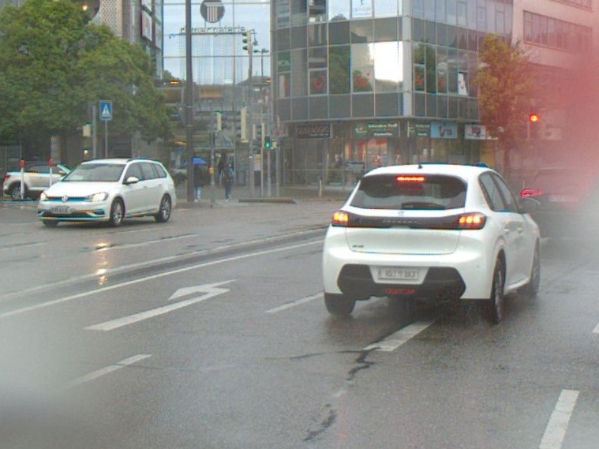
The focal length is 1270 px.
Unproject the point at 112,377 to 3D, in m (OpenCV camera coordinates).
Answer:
(-1.31, 1.02, 8.98)

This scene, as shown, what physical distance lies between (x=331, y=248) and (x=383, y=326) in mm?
844

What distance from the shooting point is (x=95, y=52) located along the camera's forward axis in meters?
68.3

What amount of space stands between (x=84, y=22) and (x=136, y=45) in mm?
3365

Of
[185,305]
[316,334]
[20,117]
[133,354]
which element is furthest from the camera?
[20,117]

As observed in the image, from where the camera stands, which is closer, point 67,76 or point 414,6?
point 67,76

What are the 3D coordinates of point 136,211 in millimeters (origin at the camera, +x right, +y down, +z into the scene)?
(-3677, -296, 28693)

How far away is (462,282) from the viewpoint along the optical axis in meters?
11.5

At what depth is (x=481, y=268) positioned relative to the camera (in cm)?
1156

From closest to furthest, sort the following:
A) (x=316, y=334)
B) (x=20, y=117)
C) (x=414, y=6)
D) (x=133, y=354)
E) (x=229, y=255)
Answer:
(x=133, y=354), (x=316, y=334), (x=229, y=255), (x=20, y=117), (x=414, y=6)

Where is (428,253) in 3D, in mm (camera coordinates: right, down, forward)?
(1167, 253, 11617)

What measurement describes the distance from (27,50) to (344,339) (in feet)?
194

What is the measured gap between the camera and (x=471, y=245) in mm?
11582

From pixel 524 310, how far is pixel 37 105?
55570mm

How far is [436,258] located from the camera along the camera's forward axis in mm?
11569

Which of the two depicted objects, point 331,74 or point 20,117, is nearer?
point 20,117

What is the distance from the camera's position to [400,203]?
1168cm

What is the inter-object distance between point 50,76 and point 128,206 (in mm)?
40275

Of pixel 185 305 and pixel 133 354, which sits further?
pixel 185 305

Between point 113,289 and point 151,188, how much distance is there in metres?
14.6

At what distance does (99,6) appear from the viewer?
256ft

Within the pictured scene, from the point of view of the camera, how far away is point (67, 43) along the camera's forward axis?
68424 mm

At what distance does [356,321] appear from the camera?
1194cm
